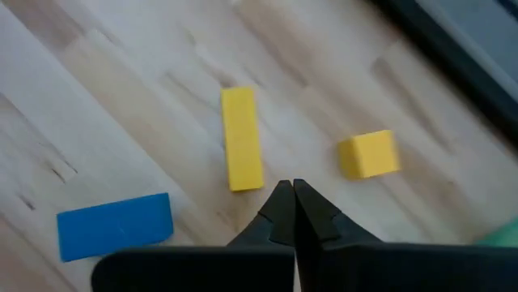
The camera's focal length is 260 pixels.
Input: If you numbered the yellow bar at 241,150 and the blue bar at 116,225 from left to right, which would get number 1: the yellow bar at 241,150 or the blue bar at 116,225?
Output: the blue bar
Input: Which direction in the picture, left or right, would the yellow cube at 370,154 travel if it were pushed directly away from the gripper?
Output: right
Input: In a horizontally flipped copy of this photo, which side of the blue bar at 116,225 would the yellow bar at 241,150 be on: right or left?
Output: left
